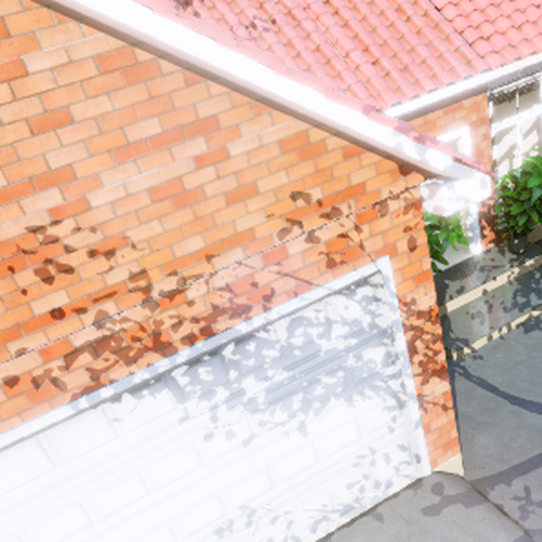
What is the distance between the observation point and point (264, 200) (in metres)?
4.49

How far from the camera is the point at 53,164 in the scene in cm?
390

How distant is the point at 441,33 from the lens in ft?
32.1

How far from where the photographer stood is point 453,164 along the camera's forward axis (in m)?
4.72

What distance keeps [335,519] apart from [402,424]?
122cm

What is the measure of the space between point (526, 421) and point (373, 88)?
524 cm

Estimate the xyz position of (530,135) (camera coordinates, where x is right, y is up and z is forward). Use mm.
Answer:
(4977, 2512, 11353)

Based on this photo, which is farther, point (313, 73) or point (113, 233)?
point (313, 73)

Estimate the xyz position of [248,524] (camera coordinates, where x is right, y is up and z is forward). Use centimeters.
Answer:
(-22, -242, 524)

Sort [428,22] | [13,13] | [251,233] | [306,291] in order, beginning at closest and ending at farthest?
[13,13], [251,233], [306,291], [428,22]

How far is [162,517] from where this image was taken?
4862 millimetres

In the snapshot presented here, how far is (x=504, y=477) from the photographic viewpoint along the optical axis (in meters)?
5.95

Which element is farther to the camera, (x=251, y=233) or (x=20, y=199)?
(x=251, y=233)

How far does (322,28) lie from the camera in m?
9.70

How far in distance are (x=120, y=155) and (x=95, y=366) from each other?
4.77ft

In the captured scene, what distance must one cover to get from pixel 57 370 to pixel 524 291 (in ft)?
24.9

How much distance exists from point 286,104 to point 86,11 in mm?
1324

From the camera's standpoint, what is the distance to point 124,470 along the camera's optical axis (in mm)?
4629

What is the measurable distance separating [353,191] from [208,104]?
4.26 ft

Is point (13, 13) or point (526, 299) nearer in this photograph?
point (13, 13)

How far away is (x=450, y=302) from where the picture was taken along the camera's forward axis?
929 centimetres

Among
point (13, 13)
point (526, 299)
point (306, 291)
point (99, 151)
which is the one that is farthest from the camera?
point (526, 299)

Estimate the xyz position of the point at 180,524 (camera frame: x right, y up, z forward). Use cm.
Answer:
(-80, -226, 495)
